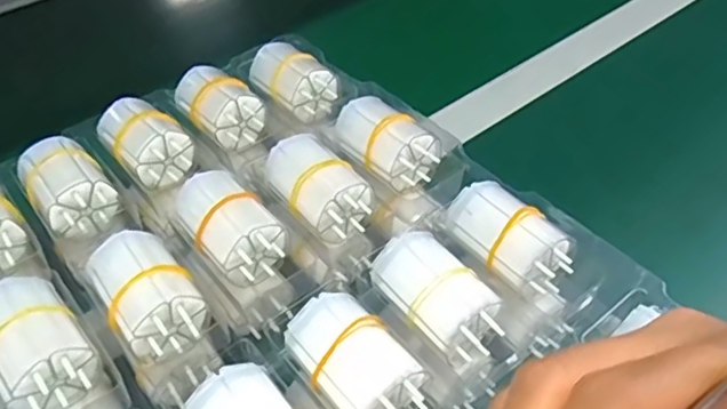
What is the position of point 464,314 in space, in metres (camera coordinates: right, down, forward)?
(0.045, 0.049, 0.287)

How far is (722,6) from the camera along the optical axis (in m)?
0.596

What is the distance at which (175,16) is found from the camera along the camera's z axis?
151.2cm

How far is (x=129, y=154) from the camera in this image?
1.220 ft

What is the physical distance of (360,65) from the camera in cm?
159.7

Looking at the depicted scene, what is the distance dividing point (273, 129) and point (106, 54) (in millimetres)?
1167

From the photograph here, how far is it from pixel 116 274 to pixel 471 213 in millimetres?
176

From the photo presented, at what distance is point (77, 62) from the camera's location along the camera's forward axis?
1.377 meters

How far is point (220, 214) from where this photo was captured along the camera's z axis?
324 mm

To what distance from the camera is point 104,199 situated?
351 mm

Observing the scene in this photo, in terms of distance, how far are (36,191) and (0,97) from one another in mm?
1094

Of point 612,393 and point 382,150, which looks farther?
point 382,150

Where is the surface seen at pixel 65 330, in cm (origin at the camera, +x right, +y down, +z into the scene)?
(-13.4, 5.7, 28.9)

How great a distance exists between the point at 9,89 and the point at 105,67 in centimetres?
21.1

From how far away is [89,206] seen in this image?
346mm

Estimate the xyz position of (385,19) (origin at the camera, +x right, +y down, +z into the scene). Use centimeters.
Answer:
(5.1, -41.9, 146.0)

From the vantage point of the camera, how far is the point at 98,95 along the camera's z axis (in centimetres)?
143.6

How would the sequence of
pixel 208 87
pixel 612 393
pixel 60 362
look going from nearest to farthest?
pixel 612 393
pixel 60 362
pixel 208 87

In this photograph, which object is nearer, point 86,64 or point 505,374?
point 505,374

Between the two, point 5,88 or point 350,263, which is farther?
point 5,88

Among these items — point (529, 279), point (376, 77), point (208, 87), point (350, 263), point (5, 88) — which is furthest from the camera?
point (376, 77)

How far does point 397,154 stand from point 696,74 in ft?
1.216

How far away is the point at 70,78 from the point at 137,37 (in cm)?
19.0
